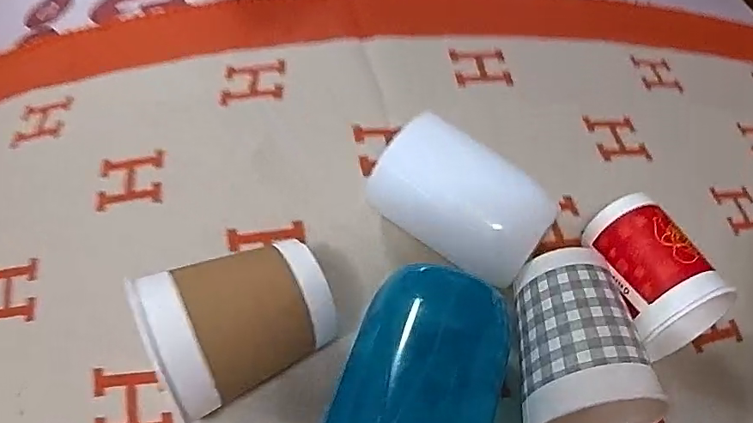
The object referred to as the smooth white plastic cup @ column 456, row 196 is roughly 9.3 centimetres long.
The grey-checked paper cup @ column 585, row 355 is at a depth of 21.3 centimetres.
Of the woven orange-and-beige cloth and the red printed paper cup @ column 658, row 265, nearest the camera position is the red printed paper cup.
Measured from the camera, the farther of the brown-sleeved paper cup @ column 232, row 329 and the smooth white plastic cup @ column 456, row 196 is the smooth white plastic cup.
